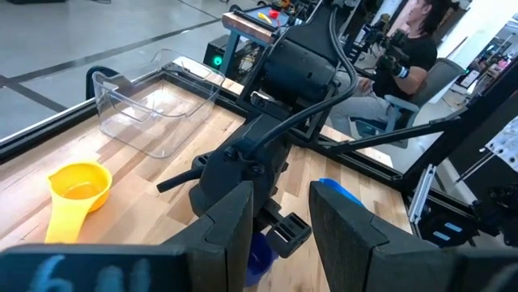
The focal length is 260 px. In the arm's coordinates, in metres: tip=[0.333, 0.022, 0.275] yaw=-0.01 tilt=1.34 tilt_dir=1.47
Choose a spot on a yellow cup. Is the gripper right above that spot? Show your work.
Yellow cup: pixel (79, 182)
Going straight down, the gripper lands: below the image
Error right in the image ~ -0.198 m
Error up in the image ~ 0.207 m
Image right, in the arm's axes = (cos(yaw), sin(yaw)) = (cos(-0.01), sin(-0.01)) = (1.000, -0.010)
Image up, in the arm's axes = (-sin(yaw), cos(yaw)) = (0.010, 1.000)
Move = error right * image right + error up * image up = -0.198 * (1.000, -0.010) + 0.207 * (0.010, 1.000) = (-0.196, 0.209) m
Goal = tip + move = (0.333, 0.022) + (-0.196, 0.209) = (0.137, 0.231) m
Length of the move = sqrt((-0.196)**2 + 0.209**2) = 0.287 m
Lined up (within 0.02 m)? 0.287 >= 0.02, so no
